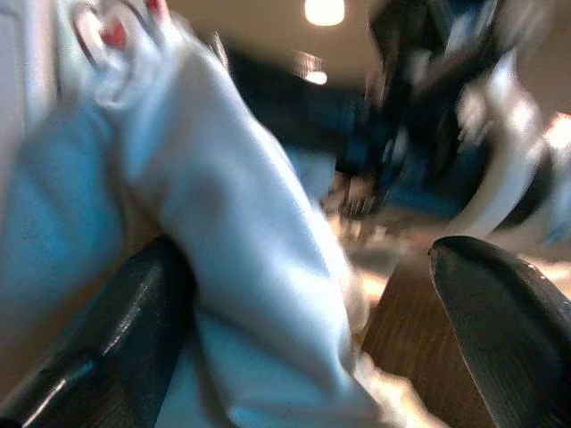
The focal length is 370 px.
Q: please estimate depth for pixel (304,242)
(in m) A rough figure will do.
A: Close to 0.08m.
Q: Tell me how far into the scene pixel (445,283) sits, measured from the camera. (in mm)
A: Pixel (445,283) sits about 94mm away.
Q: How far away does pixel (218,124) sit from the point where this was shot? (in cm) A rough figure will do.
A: About 8cm from the camera.
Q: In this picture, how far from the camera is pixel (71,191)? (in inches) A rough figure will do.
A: About 3in.
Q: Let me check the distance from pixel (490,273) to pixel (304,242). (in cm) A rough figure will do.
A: roughly 4cm
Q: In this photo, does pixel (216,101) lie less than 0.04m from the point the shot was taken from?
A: nope
